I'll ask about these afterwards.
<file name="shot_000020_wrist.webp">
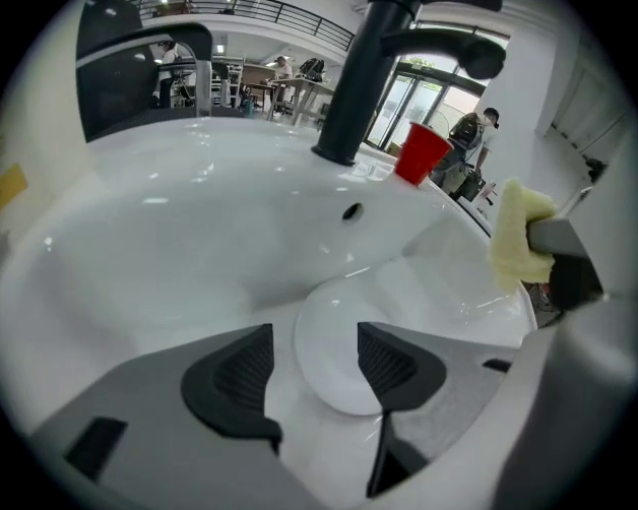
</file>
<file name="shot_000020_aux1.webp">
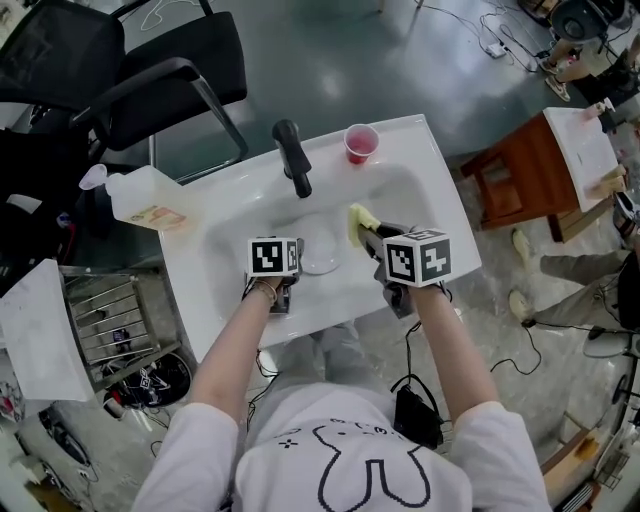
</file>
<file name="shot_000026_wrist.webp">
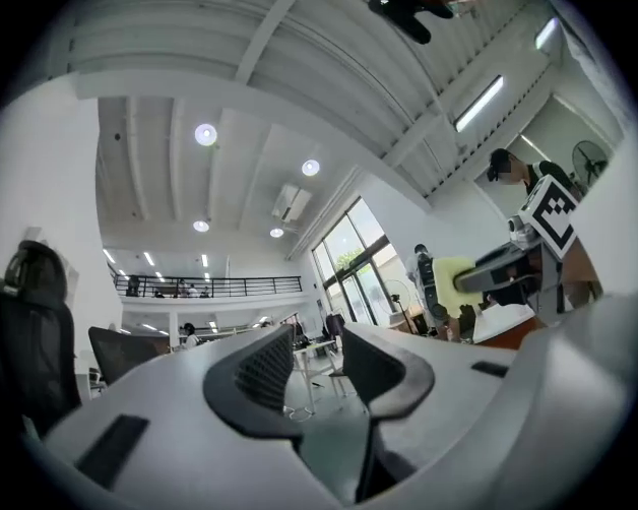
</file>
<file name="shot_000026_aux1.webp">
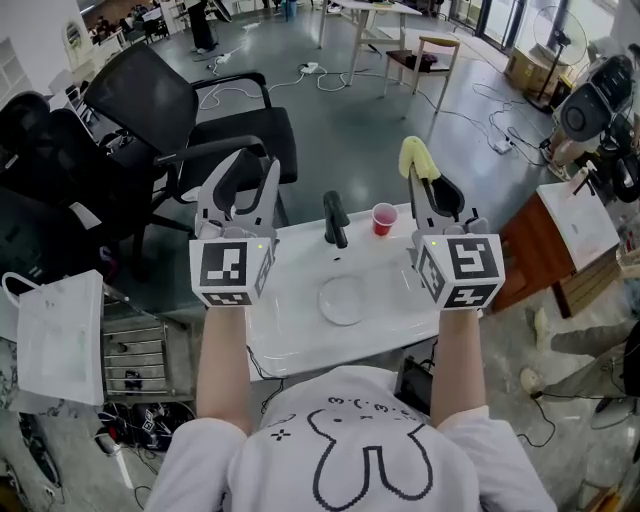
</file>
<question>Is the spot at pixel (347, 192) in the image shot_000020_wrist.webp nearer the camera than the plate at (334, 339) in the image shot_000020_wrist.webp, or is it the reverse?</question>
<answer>spot at pixel (347, 192) in the image shot_000020_wrist.webp</answer>
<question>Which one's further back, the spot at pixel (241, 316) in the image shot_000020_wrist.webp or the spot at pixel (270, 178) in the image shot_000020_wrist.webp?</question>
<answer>spot at pixel (241, 316) in the image shot_000020_wrist.webp</answer>
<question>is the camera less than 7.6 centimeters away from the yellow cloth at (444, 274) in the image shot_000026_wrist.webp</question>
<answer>No</answer>
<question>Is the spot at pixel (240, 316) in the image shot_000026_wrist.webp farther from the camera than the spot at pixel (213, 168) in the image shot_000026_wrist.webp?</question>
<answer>Yes</answer>
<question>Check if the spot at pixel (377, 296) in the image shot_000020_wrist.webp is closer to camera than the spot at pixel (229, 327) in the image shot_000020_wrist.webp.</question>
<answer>No</answer>
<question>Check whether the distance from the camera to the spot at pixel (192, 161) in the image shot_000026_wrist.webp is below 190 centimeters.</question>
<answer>No</answer>
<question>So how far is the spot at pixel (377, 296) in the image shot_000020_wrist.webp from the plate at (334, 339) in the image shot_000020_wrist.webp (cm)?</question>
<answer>8.8</answer>
